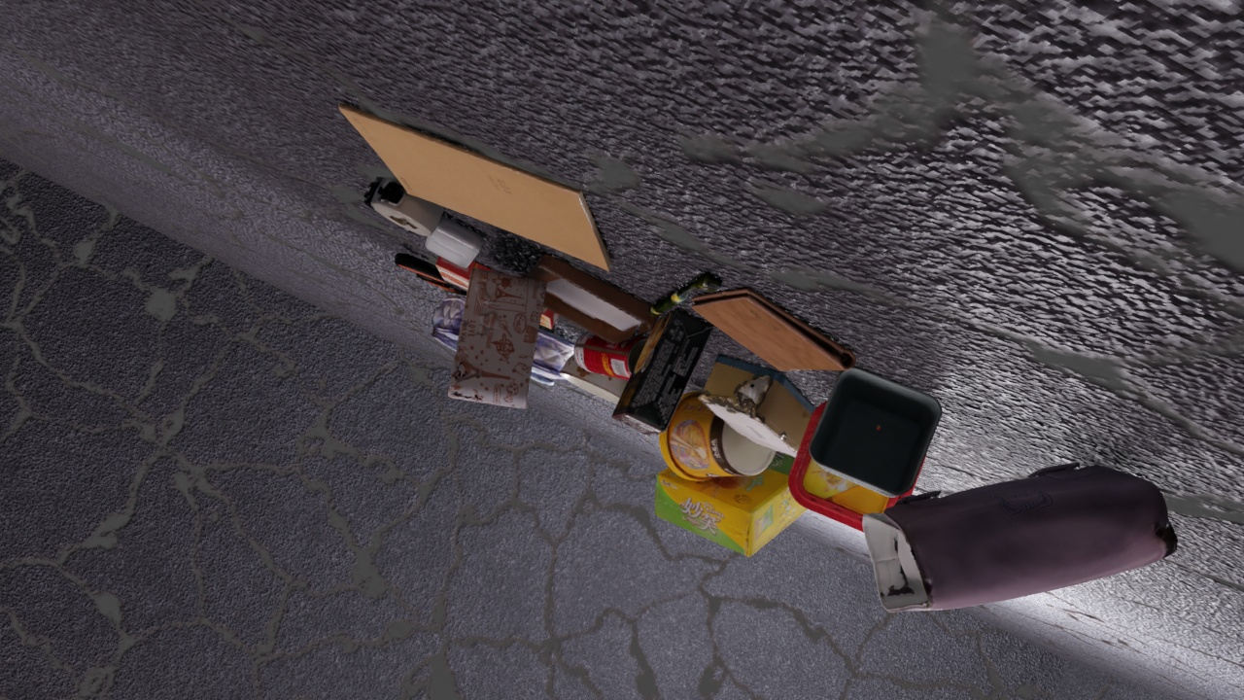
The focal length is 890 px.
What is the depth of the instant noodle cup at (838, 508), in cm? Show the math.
Edges: (819, 404), (911, 495)
Physical size ≈ 13.2 cm
Apparent size = √((911 - 819)² + (495 - 404)²) = 129 px
Depth = focal length · physical size / apparent size = 890 · 13.2 / 129 = 91.1 cm
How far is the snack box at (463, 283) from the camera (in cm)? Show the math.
Edges: (436, 261), (555, 316)
Physical size ≈ 15.9 cm
Apparent size = √((555 - 436)² + (316 - 261)²) = 131 px
Depth = focal length · physical size / apparent size = 890 · 15.9 / 131 = 108.0 cm
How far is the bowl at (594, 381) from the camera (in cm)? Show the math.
Edges: (563, 369), (622, 392)
Physical size ≈ 8.7 cm
Apparent size = √((622 - 563)² + (392 - 369)²) = 63 px
Depth = focal length · physical size / apparent size = 890 · 8.7 / 63 = 122.9 cm
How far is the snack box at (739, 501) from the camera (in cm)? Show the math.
Edges: (658, 517), (798, 504)
Physical size ≈ 19.7 cm
Apparent size = √((798 - 658)² + (517 - 504)²) = 141 px
Depth = focal length · physical size / apparent size = 890 · 19.7 / 141 = 124.3 cm
